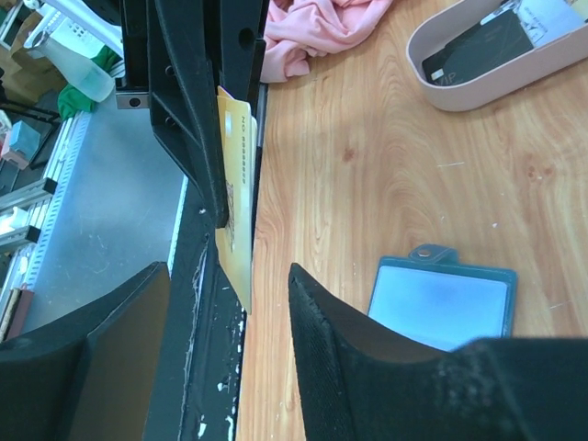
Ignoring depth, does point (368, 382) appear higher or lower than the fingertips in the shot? lower
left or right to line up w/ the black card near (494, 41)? right
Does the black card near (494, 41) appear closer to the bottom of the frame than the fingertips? no
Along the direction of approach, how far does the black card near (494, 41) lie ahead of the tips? roughly 28.0 cm
